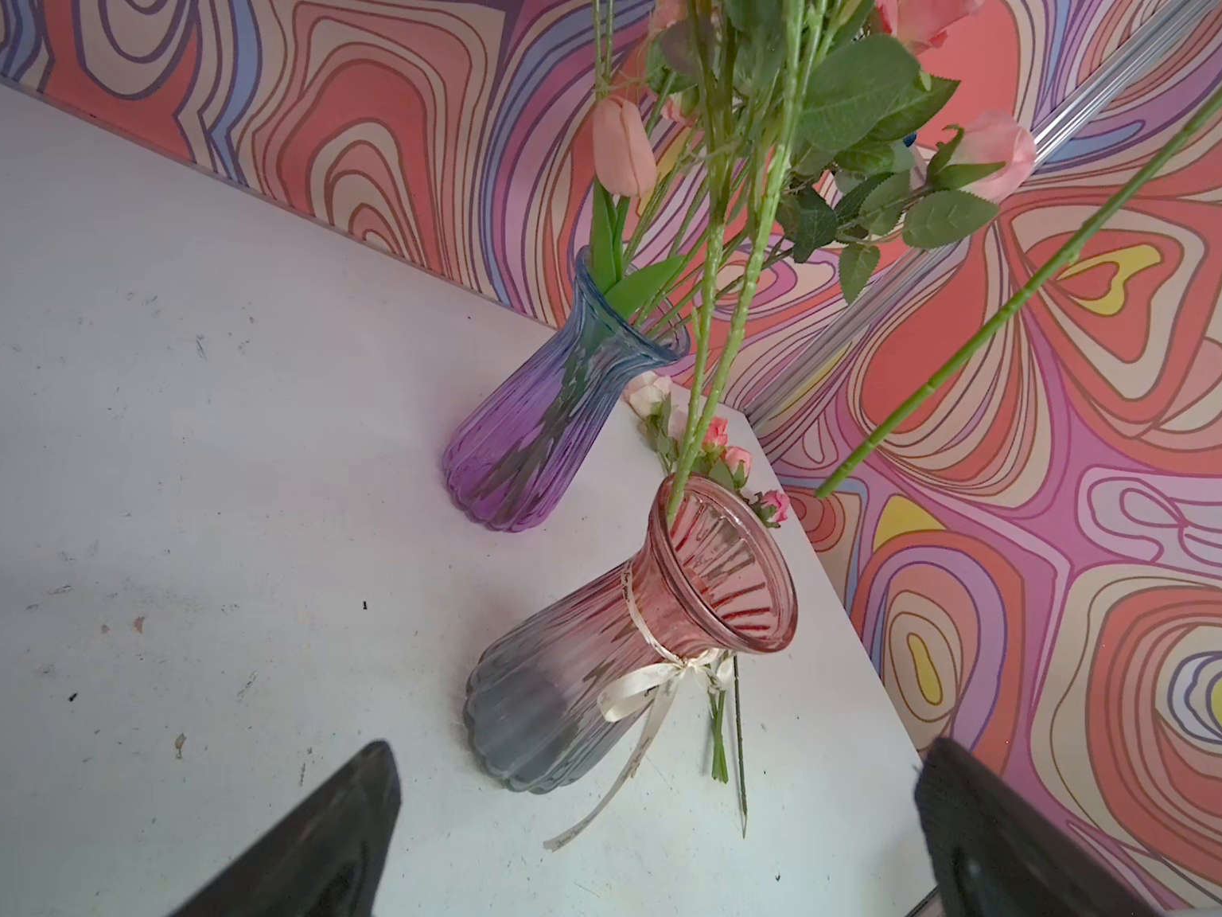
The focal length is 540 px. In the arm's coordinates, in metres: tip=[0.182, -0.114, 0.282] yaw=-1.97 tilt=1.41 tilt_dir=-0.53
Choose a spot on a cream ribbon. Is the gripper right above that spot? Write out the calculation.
Cream ribbon: at (656, 678)
Going straight down, the gripper lands: below the picture
Offset right in the picture ≈ 0.099 m
Offset up in the picture ≈ 0.110 m
Picture right, in the arm's axes = (cos(yaw), sin(yaw)) = (cos(-1.97), sin(-1.97)) = (-0.389, -0.921)
Picture up, in the arm's axes = (-sin(yaw), cos(yaw)) = (0.921, -0.389)
Move = offset right × picture right + offset up × picture up = 0.099 × (-0.389, -0.921) + 0.110 × (0.921, -0.389) = (0.063, -0.134) m
New position = tip + move = (0.182, -0.114) + (0.063, -0.134) = (0.245, -0.248) m
Length of the move = √(0.063² + (-0.134)²) = 0.148 m
Lined up (within 0.02 m)? 0.148 ≥ 0.02, so no
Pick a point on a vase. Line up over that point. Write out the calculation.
Vase: at (519, 446)
Going straight down, the gripper lands: below the picture
Offset right in the picture ≈ 0.017 m
Offset up in the picture ≈ 0.296 m
Picture right, in the arm's axes = (cos(yaw), sin(yaw)) = (cos(-1.97), sin(-1.97)) = (-0.389, -0.921)
Picture up, in the arm's axes = (-sin(yaw), cos(yaw)) = (0.921, -0.389)
Move = offset right × picture right + offset up × picture up = 0.017 × (-0.389, -0.921) + 0.296 × (0.921, -0.389) = (0.266, -0.131) m
New position = tip + move = (0.182, -0.114) + (0.266, -0.131) = (0.448, -0.245) m
Length of the move = √(0.266² + (-0.131)²) = 0.297 m
Lined up before moving (within 0.02 m)? 0.297 ≥ 0.02, so no
